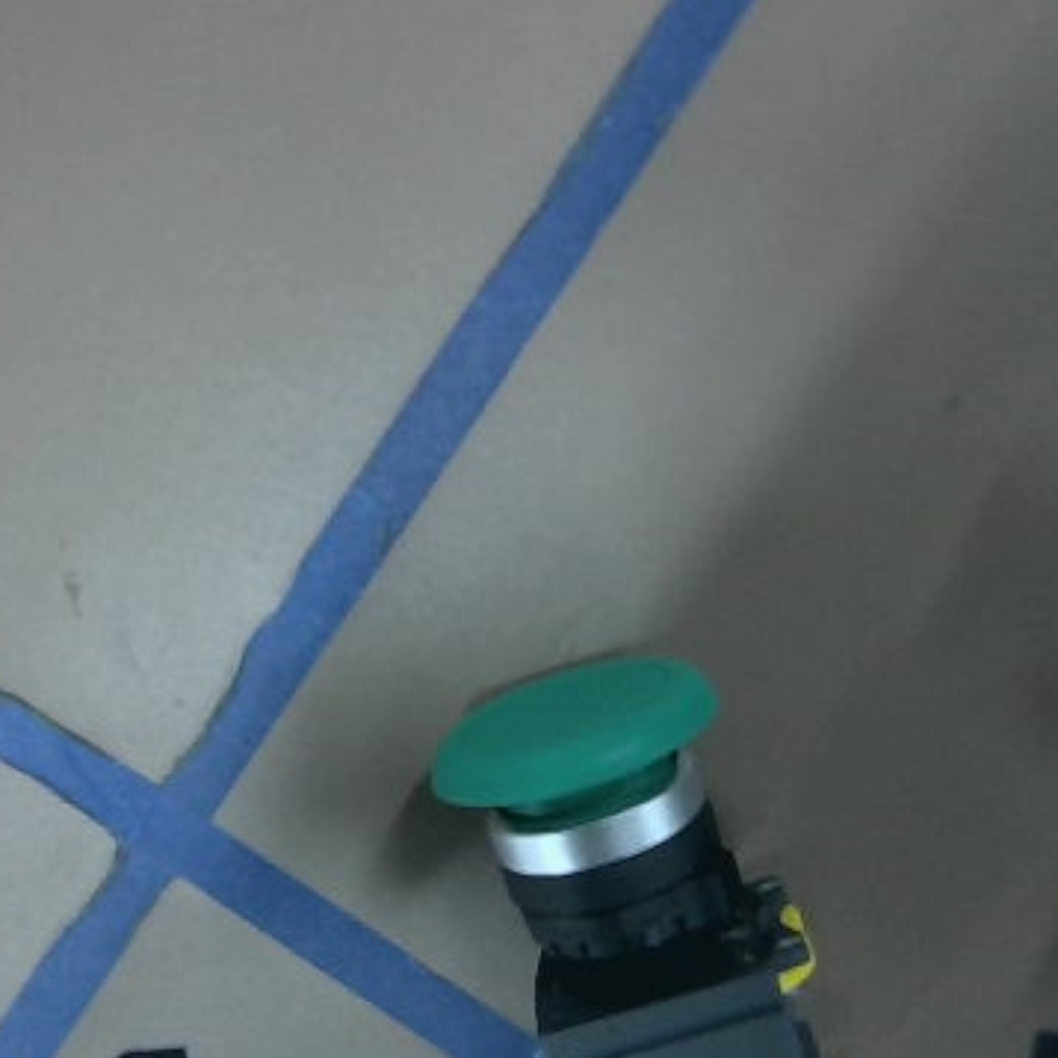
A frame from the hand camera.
Along its longest axis, how long is the green button at <574, 746>? I need it in mm. Answer in JSON. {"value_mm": 39}
